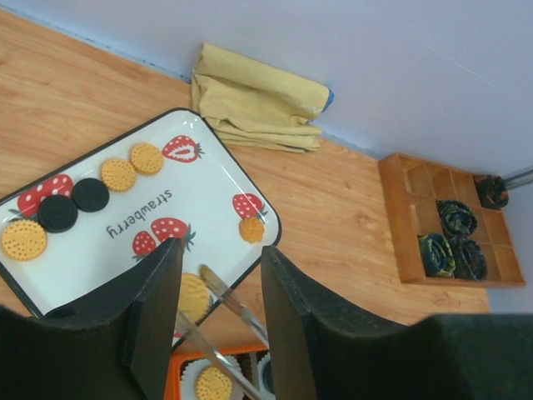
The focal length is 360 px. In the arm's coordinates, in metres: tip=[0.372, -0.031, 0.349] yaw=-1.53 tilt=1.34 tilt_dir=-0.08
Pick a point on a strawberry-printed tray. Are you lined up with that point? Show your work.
Strawberry-printed tray: pixel (211, 178)
Going straight down, the gripper lands at: (99, 326)
Offset right in the picture ≈ 0.134 m
Offset up in the picture ≈ 0.227 m
Picture right, in the arm's axes = (cos(yaw), sin(yaw)) = (cos(-1.53), sin(-1.53)) = (0.041, -0.999)
Picture up, in the arm's axes = (-sin(yaw), cos(yaw)) = (0.999, 0.041)
Move = offset right * picture right + offset up * picture up = 0.134 * (0.041, -0.999) + 0.227 * (0.999, 0.041) = (0.232, -0.125) m
Goal = tip + move = (0.372, -0.031) + (0.232, -0.125) = (0.604, -0.156) m
Distance to move = sqrt(0.232^2 + (-0.125)^2) = 0.264 m
Lined up (within 0.02 m)? 0.264 >= 0.02, so no
